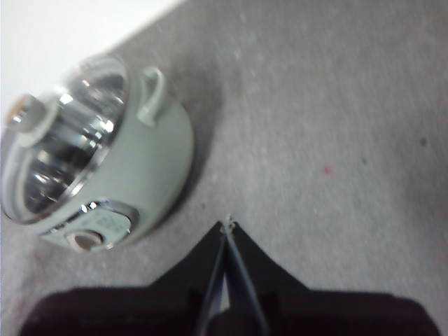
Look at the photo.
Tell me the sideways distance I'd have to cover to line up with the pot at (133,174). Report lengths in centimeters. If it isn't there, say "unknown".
The left-right offset of the pot at (133,174) with respect to the end effector is 10.7 centimeters to the left.
